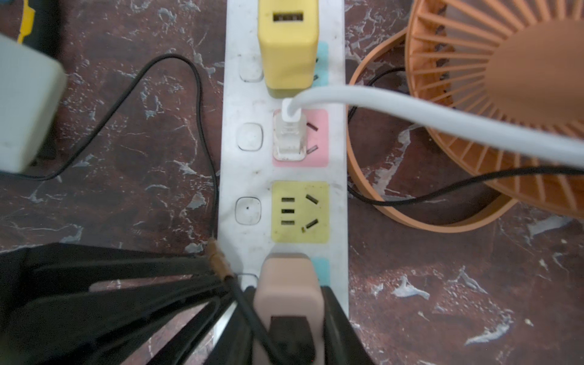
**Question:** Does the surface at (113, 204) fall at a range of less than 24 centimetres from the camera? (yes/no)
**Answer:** yes

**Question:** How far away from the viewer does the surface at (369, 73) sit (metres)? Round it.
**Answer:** 0.16 metres

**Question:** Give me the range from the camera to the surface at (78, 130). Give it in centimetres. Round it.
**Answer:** 16 centimetres

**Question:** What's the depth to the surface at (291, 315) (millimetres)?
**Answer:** 76 millimetres

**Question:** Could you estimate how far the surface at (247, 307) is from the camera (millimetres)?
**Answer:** 76 millimetres

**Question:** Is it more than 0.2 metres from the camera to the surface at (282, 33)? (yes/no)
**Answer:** no

